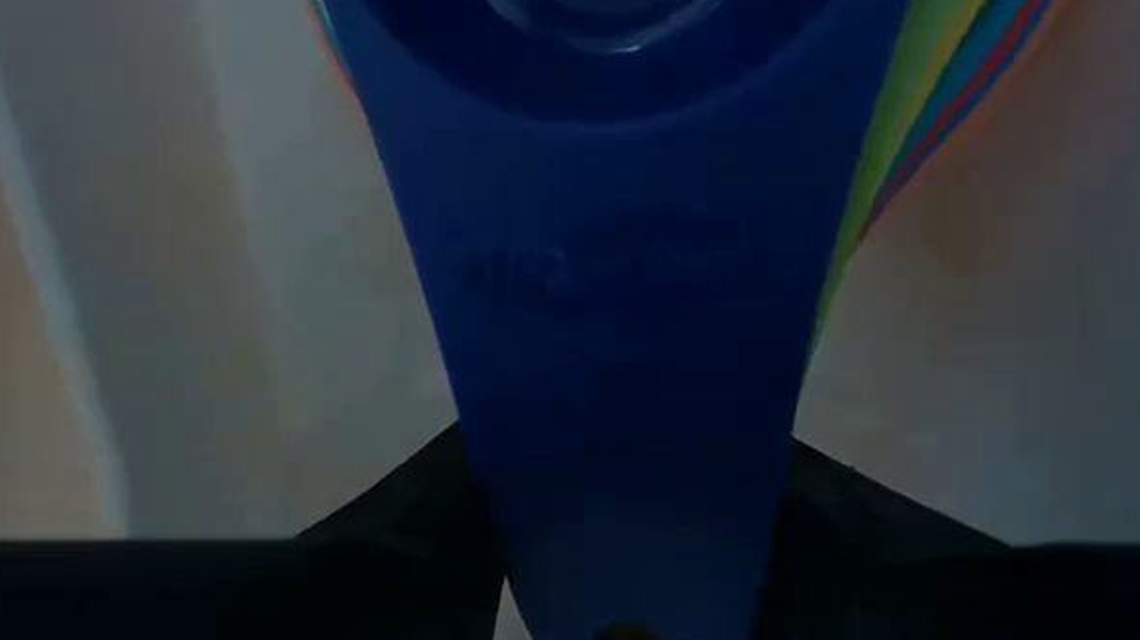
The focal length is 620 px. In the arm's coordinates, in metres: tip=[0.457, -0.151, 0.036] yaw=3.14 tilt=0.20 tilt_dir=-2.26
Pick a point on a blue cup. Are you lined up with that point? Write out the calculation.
Blue cup: pixel (612, 376)
Going straight down, the gripper lands at: (615, 429)
Offset right in the picture ≈ -0.010 m
Offset up in the picture ≈ 0.023 m
Picture right, in the arm's axes = (cos(yaw), sin(yaw)) = (cos(3.14), sin(3.14)) = (-1.000, 0.002)
Picture up, in the arm's axes = (-sin(yaw), cos(yaw)) = (-0.002, -1.000)
Move = offset right · picture right + offset up · picture up = -0.010 · (-1.000, 0.002) + 0.023 · (-0.002, -1.000) = (0.010, -0.023) m
Goal = tip + move = (0.457, -0.151) + (0.010, -0.023) = (0.467, -0.174) m
Distance to move = √(0.010² + (-0.023)²) = 0.025 m
Lined up (within 0.02 m)? 0.025 ≥ 0.02, so no
